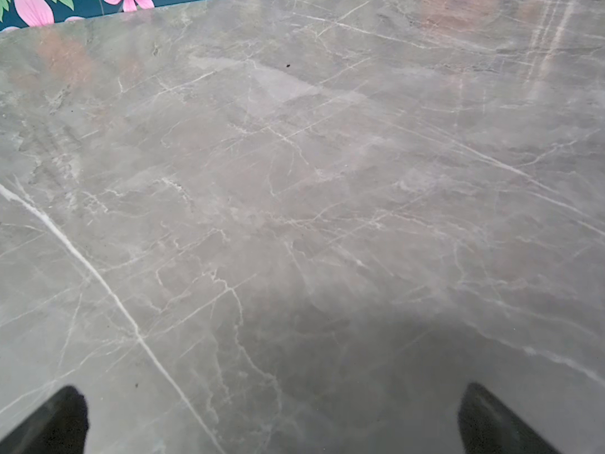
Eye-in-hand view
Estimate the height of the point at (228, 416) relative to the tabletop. Its height is 0.0 centimetres.
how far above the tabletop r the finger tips The drop is 7.1 centimetres.
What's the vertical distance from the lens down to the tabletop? The camera is at 17.5 centimetres.
